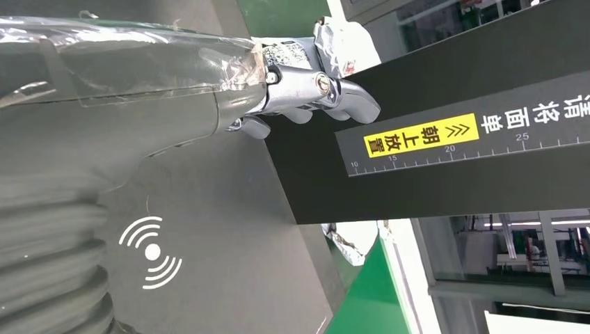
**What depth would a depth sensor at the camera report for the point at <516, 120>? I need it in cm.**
21.6 centimeters

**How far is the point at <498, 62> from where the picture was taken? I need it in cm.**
21.0 centimeters

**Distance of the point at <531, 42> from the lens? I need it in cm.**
19.6 centimeters

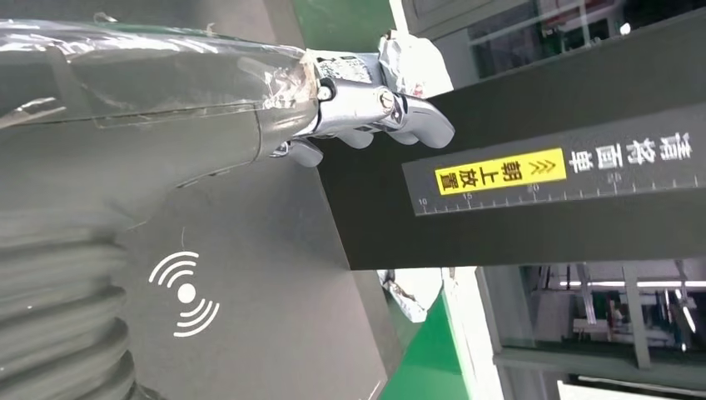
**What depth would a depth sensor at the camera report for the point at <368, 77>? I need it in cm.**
43.4 centimeters

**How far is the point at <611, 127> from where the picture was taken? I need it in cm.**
22.5 centimeters

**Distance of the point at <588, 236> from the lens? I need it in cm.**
25.3 centimeters

